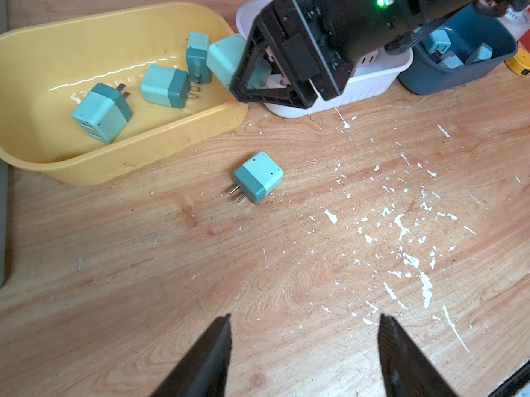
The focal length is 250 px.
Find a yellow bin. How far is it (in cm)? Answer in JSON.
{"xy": [38, 67], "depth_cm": 27.7}
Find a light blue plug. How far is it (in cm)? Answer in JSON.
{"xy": [258, 175], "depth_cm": 28.9}
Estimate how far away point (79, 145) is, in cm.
28.1
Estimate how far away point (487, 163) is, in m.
0.413
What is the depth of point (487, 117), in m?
0.460
